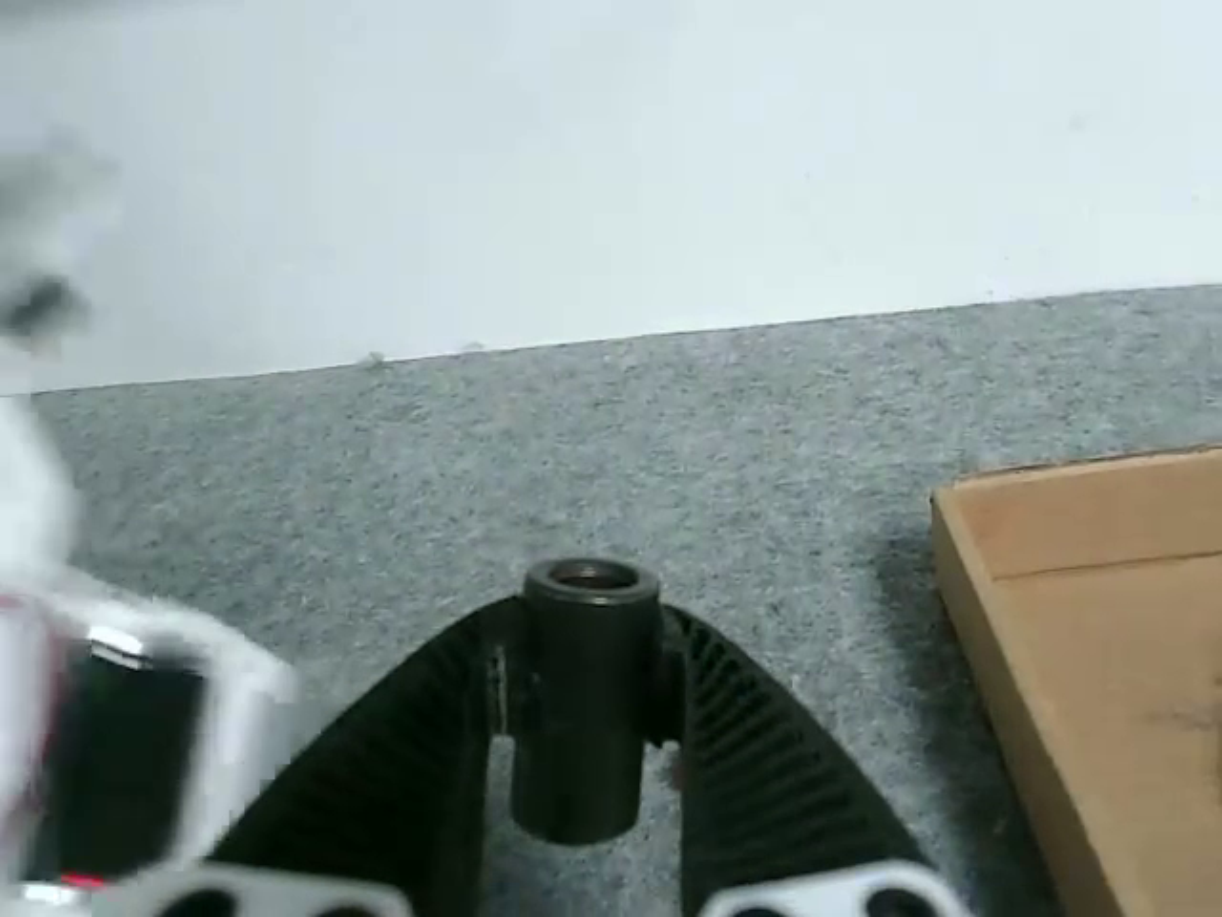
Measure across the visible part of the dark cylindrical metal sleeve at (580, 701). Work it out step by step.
True span ≈ 1.7 cm
Endpoints: (526, 697), (646, 707)
Span in pixels = √((646 − 526)² + (707 − 697)²) = 120 px
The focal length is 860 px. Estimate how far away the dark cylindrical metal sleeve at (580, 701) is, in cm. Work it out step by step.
Distance from the camera = focal length × true span ÷ span in pixels = 860 × 1.7 ÷ 120 = 12.2 cm
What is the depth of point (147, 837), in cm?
12.2
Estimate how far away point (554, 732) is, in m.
0.118
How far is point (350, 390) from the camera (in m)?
0.464
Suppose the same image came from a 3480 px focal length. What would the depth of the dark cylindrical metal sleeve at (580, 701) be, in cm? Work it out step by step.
Distance from the camera = focal length × true span ÷ span in pixels = 3480 × 1.7 ÷ 120 = 49.3 cm
